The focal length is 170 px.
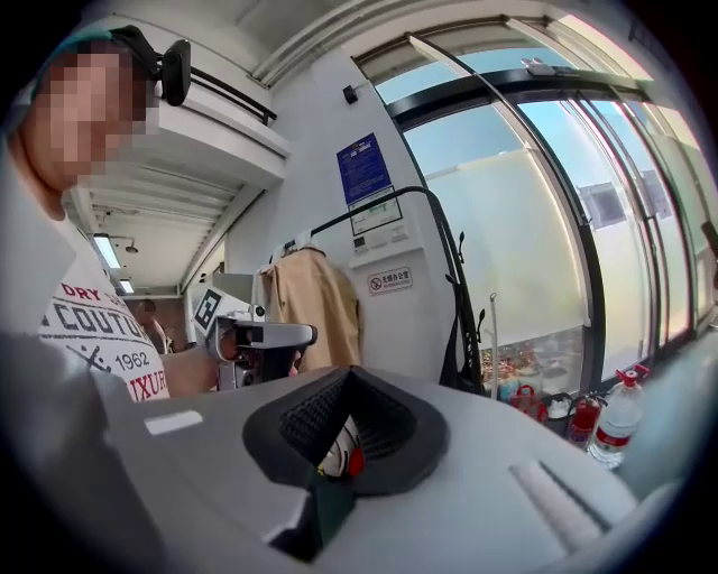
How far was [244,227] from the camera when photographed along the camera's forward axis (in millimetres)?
1765

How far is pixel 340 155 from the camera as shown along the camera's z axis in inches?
41.03

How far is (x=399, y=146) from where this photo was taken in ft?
2.736

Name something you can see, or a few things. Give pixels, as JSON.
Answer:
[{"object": "bag", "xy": [461, 351]}]

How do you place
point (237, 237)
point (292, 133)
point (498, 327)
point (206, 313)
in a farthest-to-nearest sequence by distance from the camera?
point (237, 237)
point (292, 133)
point (498, 327)
point (206, 313)

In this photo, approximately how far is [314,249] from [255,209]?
1.358 m

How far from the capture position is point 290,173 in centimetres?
135.2

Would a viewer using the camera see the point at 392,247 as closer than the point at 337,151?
Yes

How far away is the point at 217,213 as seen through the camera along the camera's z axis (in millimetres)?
1880

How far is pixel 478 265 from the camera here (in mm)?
970

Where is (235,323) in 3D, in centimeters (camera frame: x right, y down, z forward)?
(-15.8, 5.0, 19.2)

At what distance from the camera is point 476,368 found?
19.33 inches

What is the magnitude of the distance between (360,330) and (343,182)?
3.140 feet

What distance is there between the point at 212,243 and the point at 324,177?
2309mm

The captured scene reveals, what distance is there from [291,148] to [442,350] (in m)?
2.122

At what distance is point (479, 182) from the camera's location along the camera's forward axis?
3.058ft

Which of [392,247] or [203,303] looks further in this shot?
[392,247]

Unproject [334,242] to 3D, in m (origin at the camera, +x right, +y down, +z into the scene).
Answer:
(-0.136, -0.266, 1.046)
